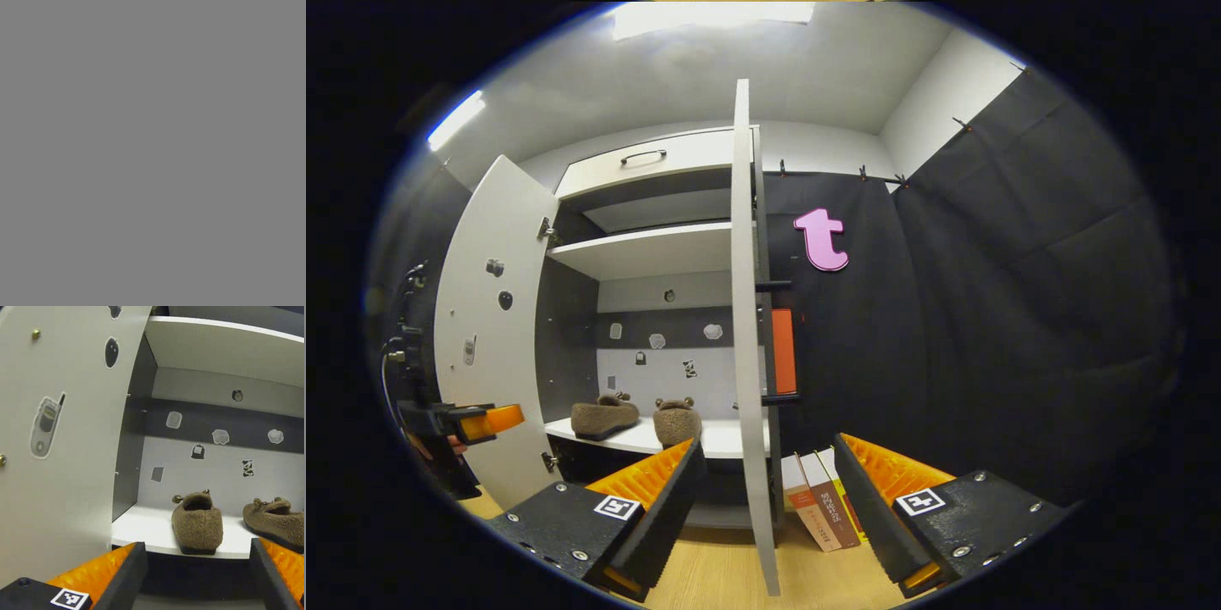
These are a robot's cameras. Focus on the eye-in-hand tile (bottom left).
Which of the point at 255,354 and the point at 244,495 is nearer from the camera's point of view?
the point at 255,354

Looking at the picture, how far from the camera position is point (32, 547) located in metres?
0.16

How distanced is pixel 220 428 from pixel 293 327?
386mm

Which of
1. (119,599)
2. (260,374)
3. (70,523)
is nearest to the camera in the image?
(119,599)

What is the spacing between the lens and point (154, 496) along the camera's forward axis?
1.959ft

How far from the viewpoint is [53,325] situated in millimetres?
132

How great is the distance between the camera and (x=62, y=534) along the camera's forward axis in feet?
0.68

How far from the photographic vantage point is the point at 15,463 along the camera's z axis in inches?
5.45

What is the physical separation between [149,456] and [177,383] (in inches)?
9.20

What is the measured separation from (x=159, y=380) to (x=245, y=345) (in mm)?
263

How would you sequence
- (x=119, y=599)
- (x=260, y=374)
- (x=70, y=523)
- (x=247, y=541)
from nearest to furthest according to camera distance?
1. (x=119, y=599)
2. (x=70, y=523)
3. (x=247, y=541)
4. (x=260, y=374)

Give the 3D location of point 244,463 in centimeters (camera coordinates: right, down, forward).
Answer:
(24.4, 1.9, 55.0)

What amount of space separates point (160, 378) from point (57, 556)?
0.54 m

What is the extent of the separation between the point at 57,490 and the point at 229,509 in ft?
1.61

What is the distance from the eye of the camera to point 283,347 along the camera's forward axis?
334mm

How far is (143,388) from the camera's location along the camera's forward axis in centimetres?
49.3

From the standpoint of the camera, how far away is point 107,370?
0.25 meters

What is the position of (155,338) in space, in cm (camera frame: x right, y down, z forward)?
(-0.3, -29.3, 41.8)

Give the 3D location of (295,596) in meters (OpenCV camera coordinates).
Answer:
(0.059, 0.073, 0.065)

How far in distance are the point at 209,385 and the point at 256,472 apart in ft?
0.98

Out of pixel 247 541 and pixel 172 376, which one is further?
pixel 172 376

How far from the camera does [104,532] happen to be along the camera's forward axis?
32.1cm
